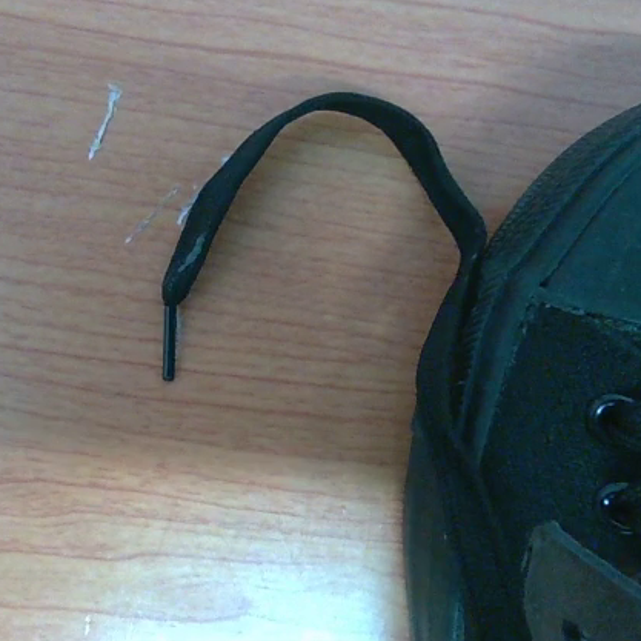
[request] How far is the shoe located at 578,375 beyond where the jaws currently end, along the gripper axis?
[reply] 0.050 m
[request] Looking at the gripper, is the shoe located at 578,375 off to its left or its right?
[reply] right
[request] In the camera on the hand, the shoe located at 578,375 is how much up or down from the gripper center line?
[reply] 0.008 m up
